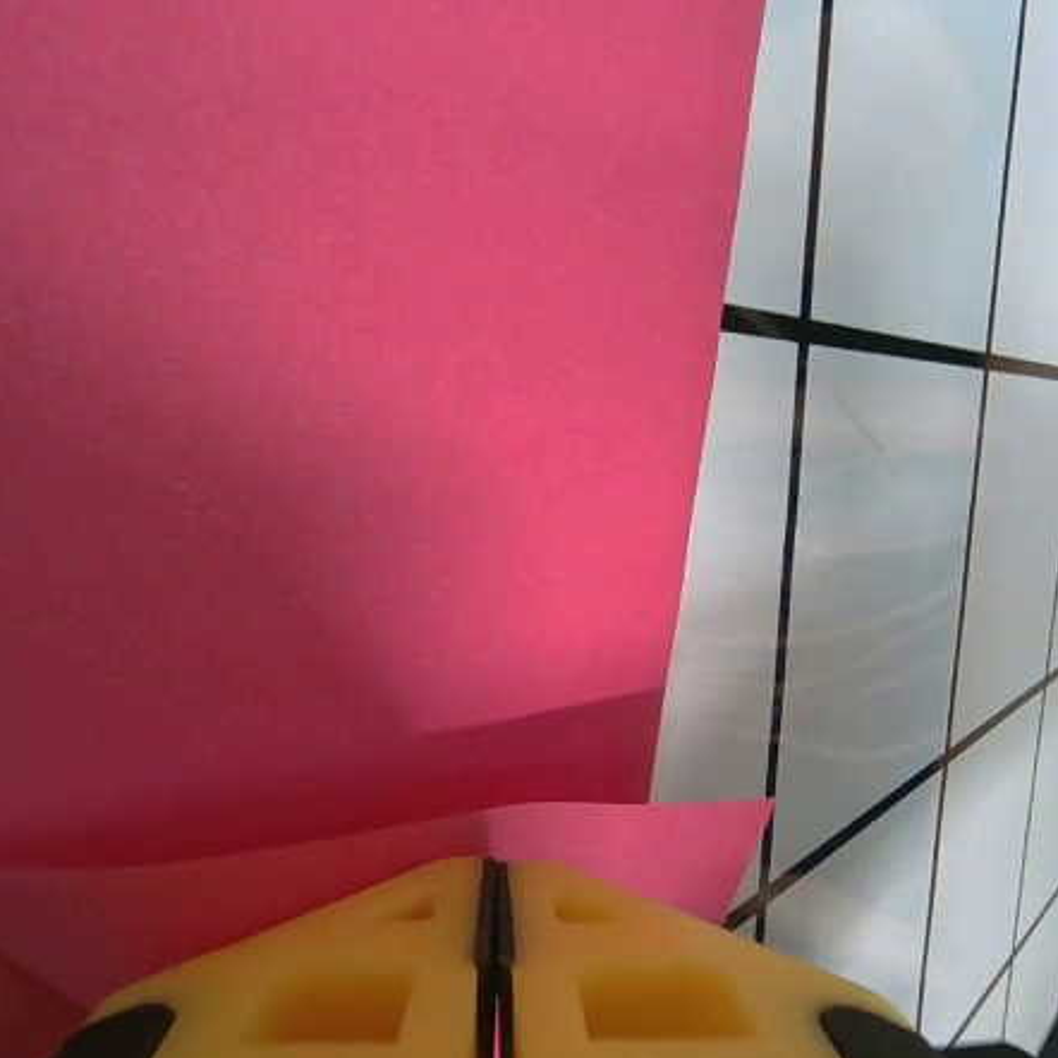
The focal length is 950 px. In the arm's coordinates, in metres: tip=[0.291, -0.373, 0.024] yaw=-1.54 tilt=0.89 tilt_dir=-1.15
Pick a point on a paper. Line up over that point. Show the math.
Paper: pixel (278, 312)
Spot straight below the gripper: (410, 863)
Offset right in the picture ≈ -0.015 m
Offset up in the picture ≈ 0.056 m
Picture right, in the arm's axes = (cos(yaw), sin(yaw)) = (cos(-1.54), sin(-1.54)) = (0.031, -1.000)
Picture up, in the arm's axes = (-sin(yaw), cos(yaw)) = (1.000, 0.031)
Move = offset right * picture right + offset up * picture up = -0.015 * (0.031, -1.000) + 0.056 * (1.000, 0.031) = (0.056, 0.017) m
New position = tip + move = (0.291, -0.373) + (0.056, 0.017) = (0.347, -0.356) m
Length of the move = sqrt(0.056^2 + 0.017^2) = 0.059 m
Lined up before moving (within 0.02 m)? 0.059 >= 0.02, so no
